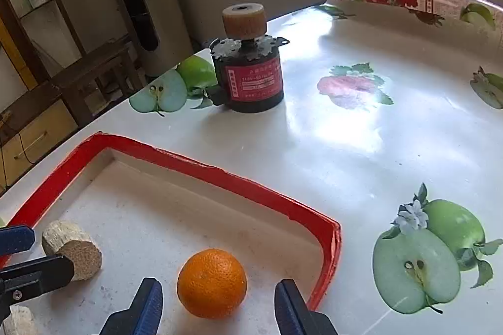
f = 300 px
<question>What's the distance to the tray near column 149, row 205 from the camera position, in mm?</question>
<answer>211 millimeters</answer>
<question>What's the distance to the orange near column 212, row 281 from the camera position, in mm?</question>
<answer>138 millimeters</answer>
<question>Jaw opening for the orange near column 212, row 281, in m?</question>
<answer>0.03 meters</answer>
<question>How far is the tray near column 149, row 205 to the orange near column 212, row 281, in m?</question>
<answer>0.09 meters</answer>
